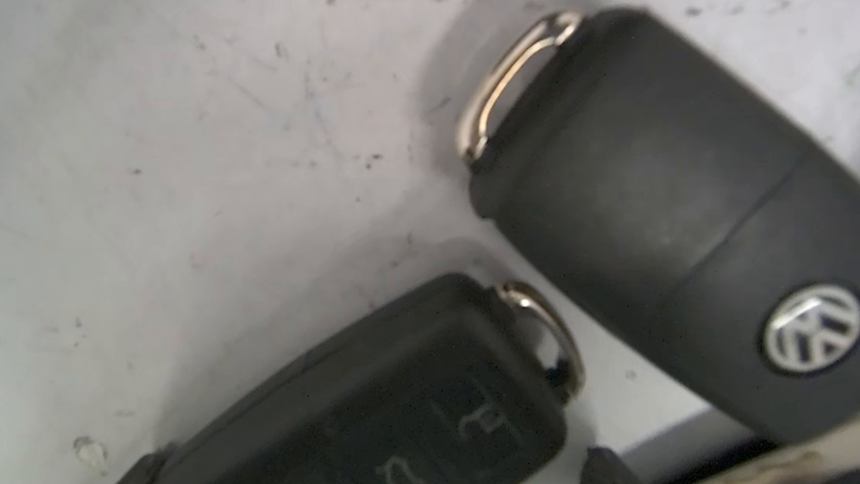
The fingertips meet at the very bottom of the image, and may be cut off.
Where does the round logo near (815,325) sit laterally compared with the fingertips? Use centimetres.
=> right 5.9
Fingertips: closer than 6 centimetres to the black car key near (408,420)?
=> Yes.
